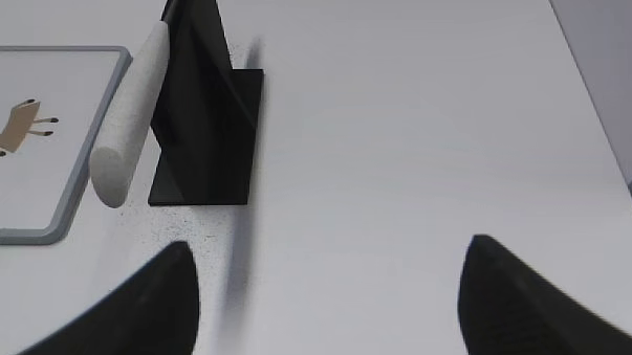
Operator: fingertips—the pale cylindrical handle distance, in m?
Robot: approximately 0.172 meters
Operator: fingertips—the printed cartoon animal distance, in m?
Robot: approximately 0.438 meters
